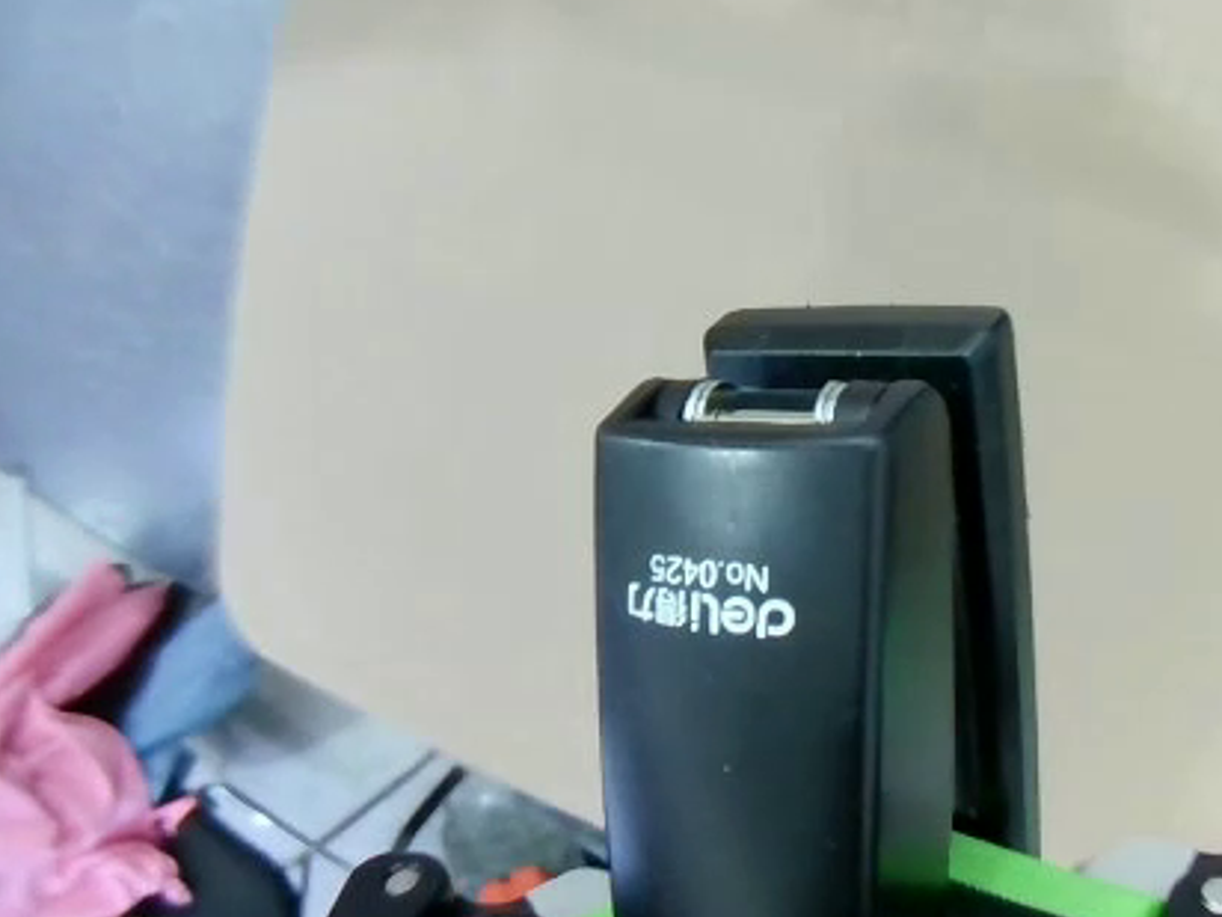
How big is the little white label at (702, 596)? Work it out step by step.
Actual span ≈ 1.4 cm
Opposite edges: (626, 589), (789, 604)
Span in pixels = √((789 − 626)² + (604 − 589)²) = 164 px
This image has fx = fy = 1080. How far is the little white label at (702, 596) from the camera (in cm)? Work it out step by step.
Depth = focal length × actual span / span in pixels = 1080 × 1.4 / 164 = 9.2 cm
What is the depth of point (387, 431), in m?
0.434
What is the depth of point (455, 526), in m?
0.442
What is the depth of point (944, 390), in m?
0.103
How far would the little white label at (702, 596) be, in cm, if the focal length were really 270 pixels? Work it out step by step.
Depth = focal length × actual span / span in pixels = 270 × 1.4 / 164 = 2.3 cm
